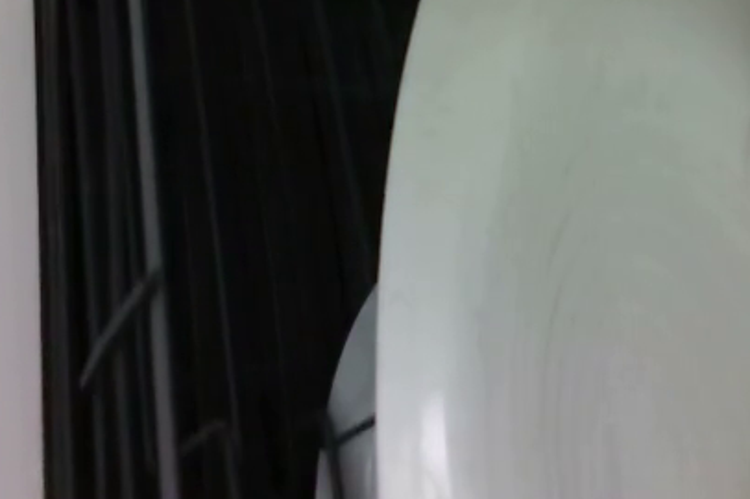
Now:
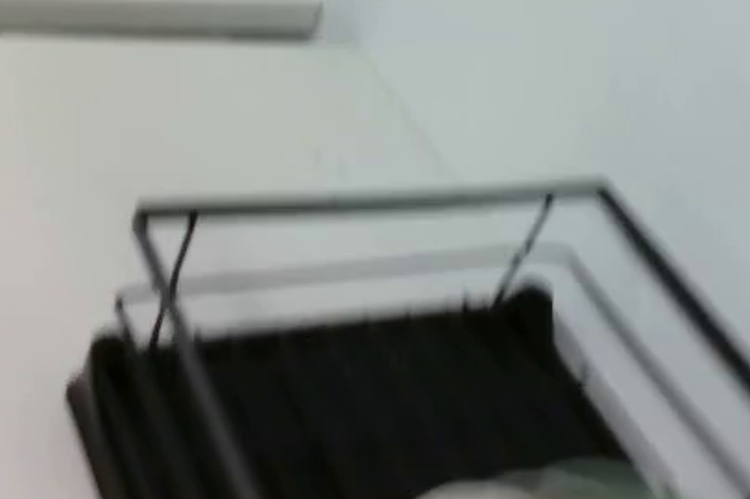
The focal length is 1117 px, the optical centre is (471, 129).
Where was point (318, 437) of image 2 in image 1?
[319, 91]
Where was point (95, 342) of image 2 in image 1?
out of view
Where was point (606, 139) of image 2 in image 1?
out of view
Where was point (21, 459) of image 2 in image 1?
out of view
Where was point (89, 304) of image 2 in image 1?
out of view
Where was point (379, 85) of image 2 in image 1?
out of view
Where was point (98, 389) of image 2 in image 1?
out of view
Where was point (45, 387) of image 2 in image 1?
out of view
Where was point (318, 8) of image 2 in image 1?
out of view
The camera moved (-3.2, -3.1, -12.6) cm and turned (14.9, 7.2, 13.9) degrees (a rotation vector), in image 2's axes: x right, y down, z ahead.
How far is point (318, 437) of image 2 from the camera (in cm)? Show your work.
Same point in image 1: (319, 91)
Lens distortion: small
With the camera's turn undone = (319, 91) rotated by (-14.9, -7.2, -13.9) degrees = (198, 444)
Parallax in x = 198 − 318 = -120 px
Pixels from centre = 198 − 471 = -273 px
Depth = (focal length × move right − pixels from centre × move ahead) ÷ parallax = (1117 × (-3.2) − (-273) × (-12.6)) ÷ (-120) = (-3574.4 − 3439.8) ÷ (-120) = -7014.2 ÷ (-120) = 58.5 cm
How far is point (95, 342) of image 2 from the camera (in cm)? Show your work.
Same point in image 1: out of view, so can't triangulate
Depth ≈ 53.5 cm
